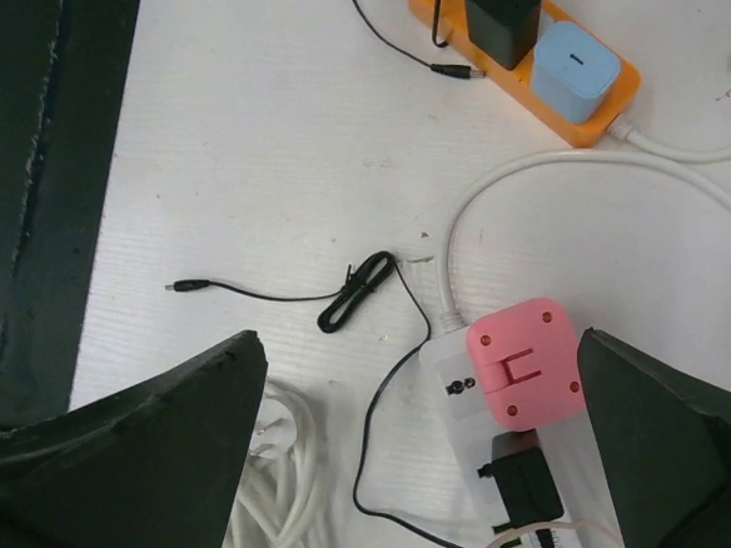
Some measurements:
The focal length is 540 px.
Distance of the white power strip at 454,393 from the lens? About 303 mm from the camera.
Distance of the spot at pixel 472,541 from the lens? About 321 mm from the camera.
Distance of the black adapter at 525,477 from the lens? About 245 mm from the camera.
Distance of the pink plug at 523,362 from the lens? About 280 mm from the camera.
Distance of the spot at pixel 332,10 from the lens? About 377 mm from the camera.
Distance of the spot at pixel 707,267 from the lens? About 301 mm from the camera.
